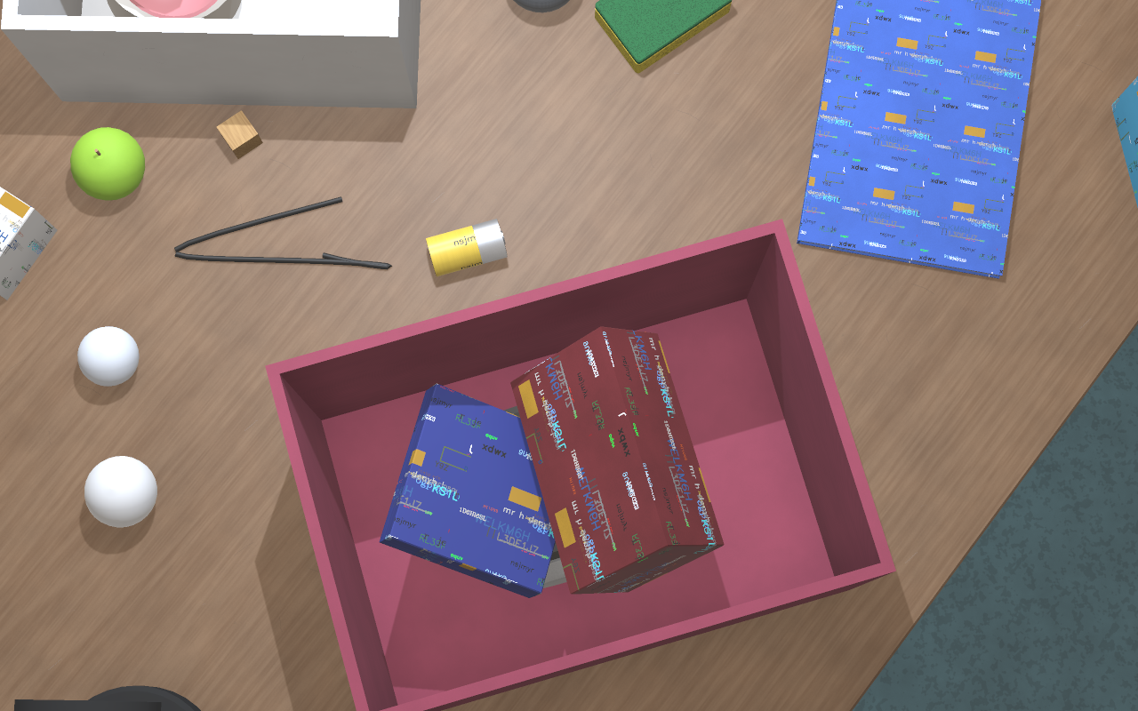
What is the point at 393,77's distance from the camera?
1.476 metres

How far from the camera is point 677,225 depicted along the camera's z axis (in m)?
1.532

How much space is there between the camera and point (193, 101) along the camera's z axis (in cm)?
154.6

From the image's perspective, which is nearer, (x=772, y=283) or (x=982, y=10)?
(x=772, y=283)

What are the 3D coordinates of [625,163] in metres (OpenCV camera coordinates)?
(0.047, -0.162, 1.542)

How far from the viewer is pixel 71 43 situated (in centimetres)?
141.5

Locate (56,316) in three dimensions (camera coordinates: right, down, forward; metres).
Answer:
(-0.424, -0.032, 1.518)

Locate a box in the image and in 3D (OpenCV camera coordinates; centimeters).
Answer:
(471, 495), at (-7.2, 10.3, 135.4)

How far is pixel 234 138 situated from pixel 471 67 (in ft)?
0.684

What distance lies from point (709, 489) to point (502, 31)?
0.428 m

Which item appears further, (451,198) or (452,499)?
(451,198)

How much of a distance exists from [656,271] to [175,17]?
1.479ft

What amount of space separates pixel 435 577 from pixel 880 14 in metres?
0.602

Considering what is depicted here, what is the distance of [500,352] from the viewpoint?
56.65 inches

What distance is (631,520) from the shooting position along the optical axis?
50.53 inches

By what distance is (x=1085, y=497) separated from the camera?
242.5 centimetres

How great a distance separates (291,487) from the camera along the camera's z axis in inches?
58.73

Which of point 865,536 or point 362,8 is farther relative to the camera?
point 362,8
